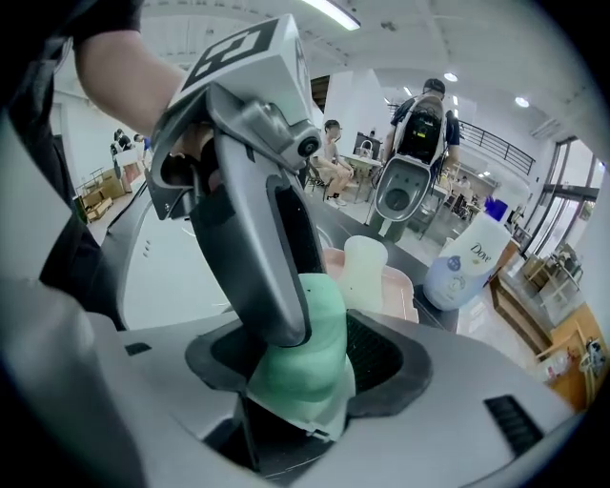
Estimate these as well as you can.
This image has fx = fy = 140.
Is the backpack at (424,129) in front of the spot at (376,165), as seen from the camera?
Yep
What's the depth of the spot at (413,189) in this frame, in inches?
33.7
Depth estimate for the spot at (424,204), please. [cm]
183.5
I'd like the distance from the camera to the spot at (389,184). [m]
0.971
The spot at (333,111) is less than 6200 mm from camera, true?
Yep
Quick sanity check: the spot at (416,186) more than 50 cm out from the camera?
Yep
